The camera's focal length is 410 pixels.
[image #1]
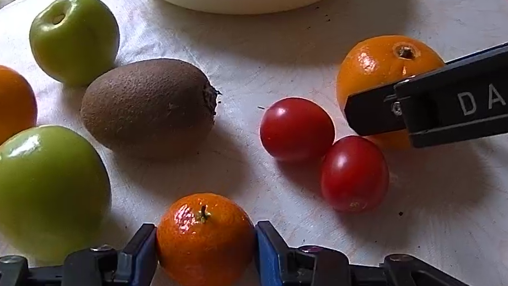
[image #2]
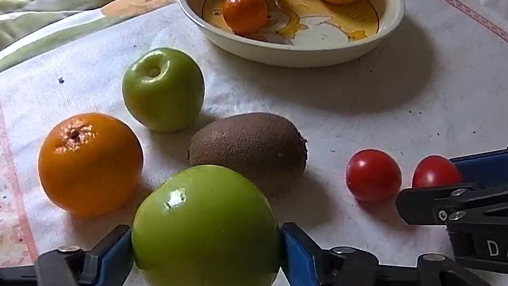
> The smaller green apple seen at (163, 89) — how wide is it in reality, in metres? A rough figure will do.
I'd say 0.05 m.
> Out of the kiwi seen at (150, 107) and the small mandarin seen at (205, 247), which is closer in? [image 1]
The small mandarin, I think.
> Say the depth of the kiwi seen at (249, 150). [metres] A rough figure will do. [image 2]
The camera is 0.22 m from the kiwi seen at (249, 150).
